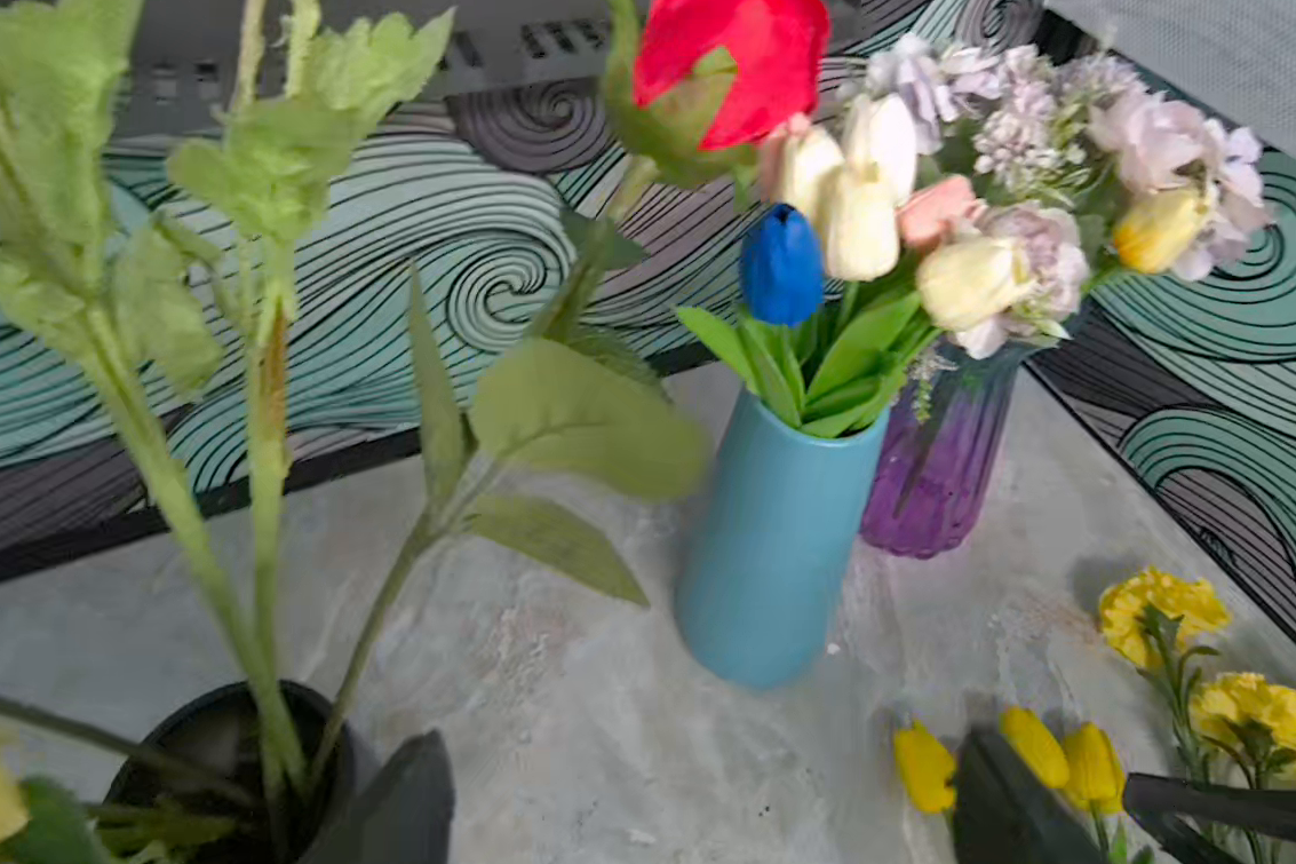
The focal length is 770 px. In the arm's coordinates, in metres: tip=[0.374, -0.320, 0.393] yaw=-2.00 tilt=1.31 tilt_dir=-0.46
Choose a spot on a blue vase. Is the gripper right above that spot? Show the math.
Blue vase: at (779, 529)
Going straight down, the gripper lands: below the image
Gap right in the image ≈ 0.066 m
Gap up in the image ≈ 0.187 m
Image right, in the arm's axes = (cos(yaw), sin(yaw)) = (cos(-2.00), sin(-2.00)) = (-0.416, -0.909)
Image up, in the arm's axes = (-sin(yaw), cos(yaw)) = (0.909, -0.416)
Move = gap right · image right + gap up · image up = 0.066 · (-0.416, -0.909) + 0.187 · (0.909, -0.416) = (0.143, -0.138) m
Goal = tip + move = (0.374, -0.320) + (0.143, -0.138) = (0.517, -0.458) m
Length of the move = √(0.143² + (-0.138)²) = 0.199 m
Lined up (within 0.02 m)? 0.199 ≥ 0.02, so no
